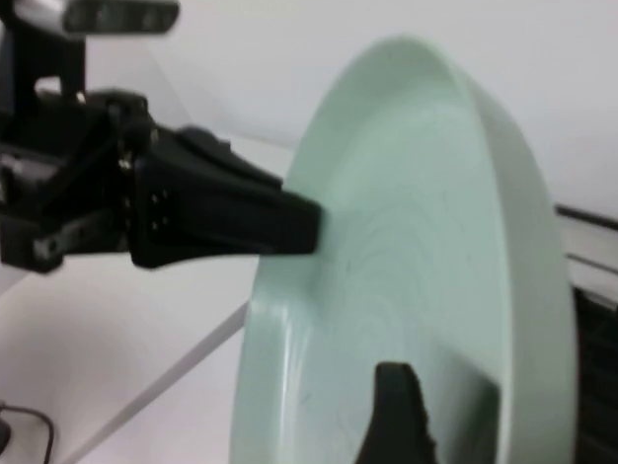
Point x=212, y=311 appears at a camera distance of 0.729 metres.
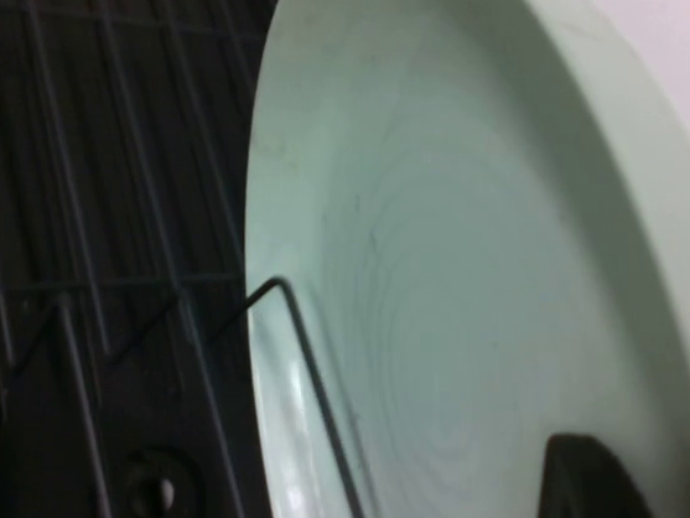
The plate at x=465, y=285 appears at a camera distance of 0.173 metres.
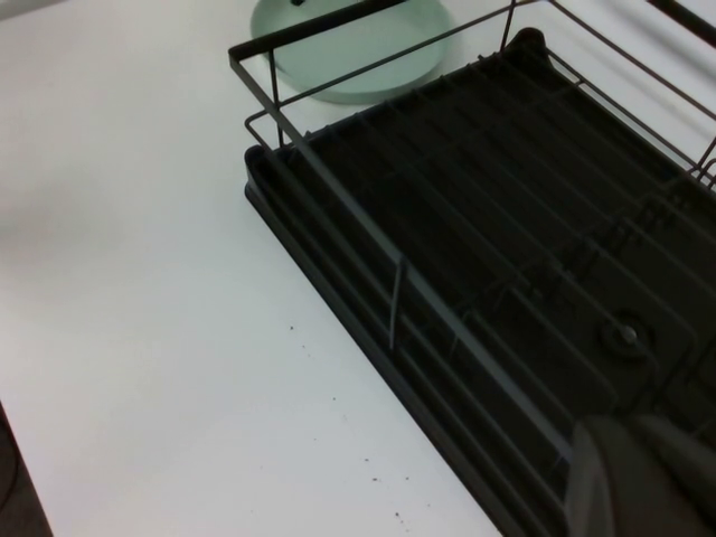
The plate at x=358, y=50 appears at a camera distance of 0.599 metres.
